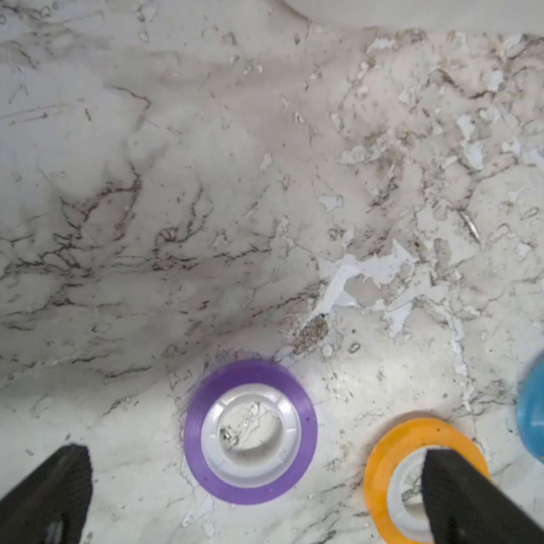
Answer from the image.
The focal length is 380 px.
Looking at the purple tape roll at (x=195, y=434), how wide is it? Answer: 5.3 centimetres.
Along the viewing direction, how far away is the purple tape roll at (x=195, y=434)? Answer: 14.9 centimetres.
